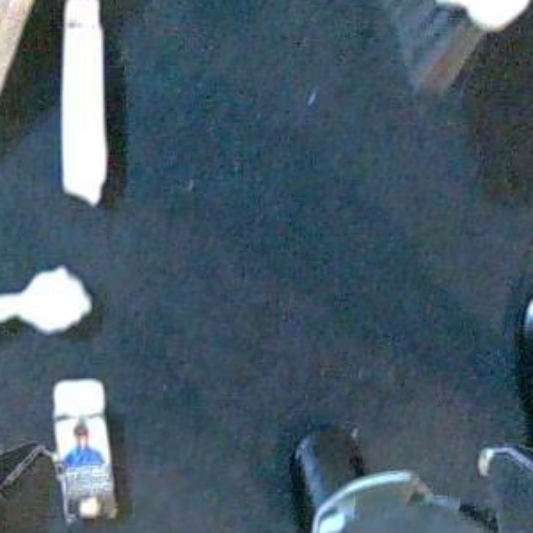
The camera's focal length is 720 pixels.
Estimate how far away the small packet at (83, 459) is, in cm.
65.8
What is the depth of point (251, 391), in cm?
65.8
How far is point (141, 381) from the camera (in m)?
0.661
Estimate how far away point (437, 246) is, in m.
0.644
